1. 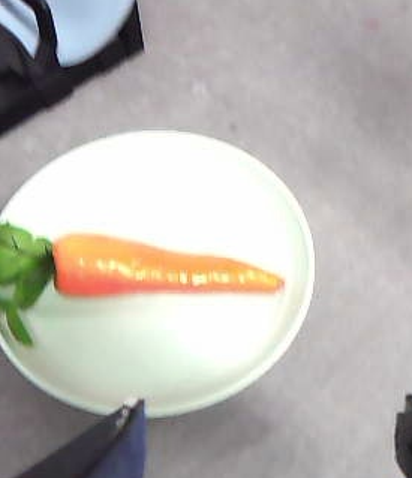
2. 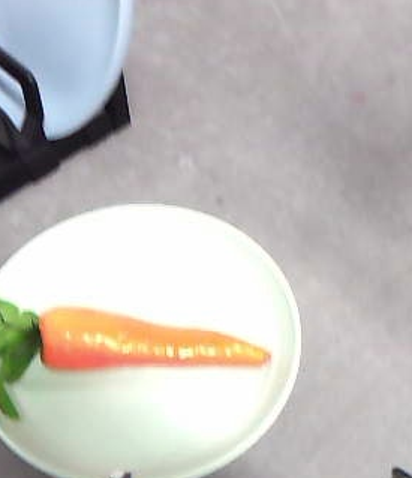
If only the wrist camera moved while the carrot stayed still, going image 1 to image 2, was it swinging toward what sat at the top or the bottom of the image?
The top.
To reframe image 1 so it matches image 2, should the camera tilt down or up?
Up.
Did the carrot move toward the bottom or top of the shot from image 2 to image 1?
Top.
